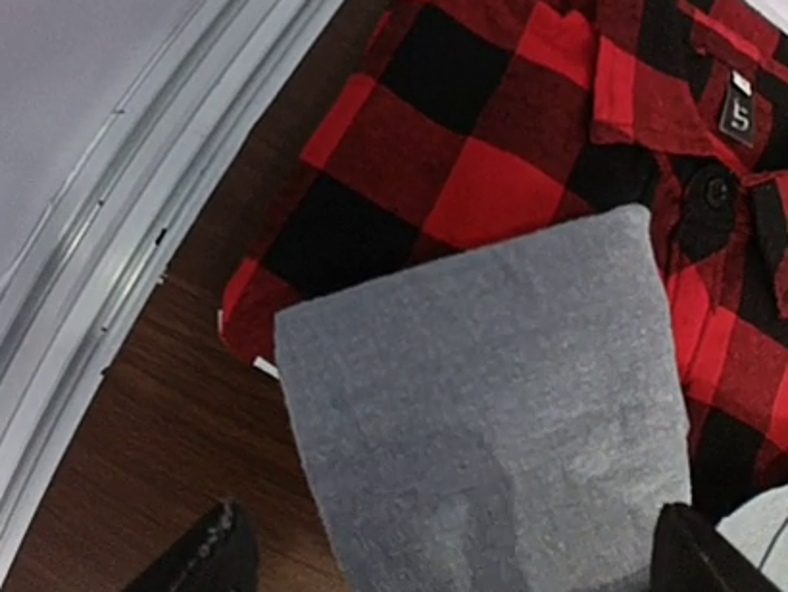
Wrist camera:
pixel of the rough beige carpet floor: No rough beige carpet floor in this image.
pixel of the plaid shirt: (469, 168)
